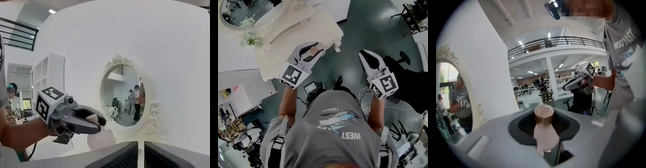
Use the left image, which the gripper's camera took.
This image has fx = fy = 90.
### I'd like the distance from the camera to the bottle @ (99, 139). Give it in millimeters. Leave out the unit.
233

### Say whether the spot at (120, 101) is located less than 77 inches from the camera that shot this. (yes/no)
Yes

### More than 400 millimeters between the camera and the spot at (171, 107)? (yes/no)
Yes

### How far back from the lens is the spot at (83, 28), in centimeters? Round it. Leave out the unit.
133

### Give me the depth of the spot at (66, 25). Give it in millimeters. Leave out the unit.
1722

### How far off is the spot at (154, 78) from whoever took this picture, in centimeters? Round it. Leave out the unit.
68

